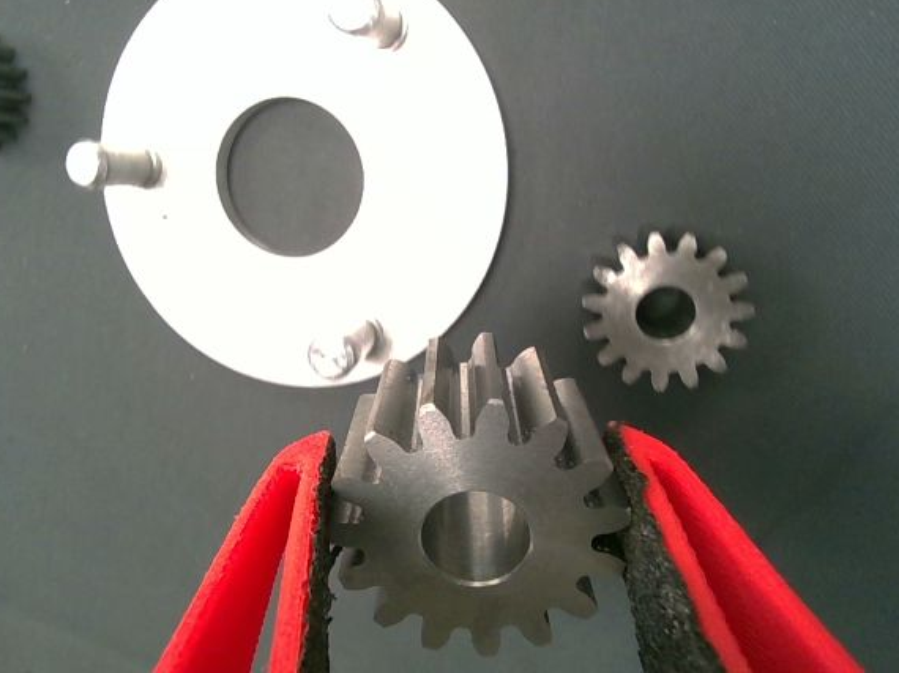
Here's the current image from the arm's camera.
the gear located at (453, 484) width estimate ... 4 cm
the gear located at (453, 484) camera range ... 8 cm
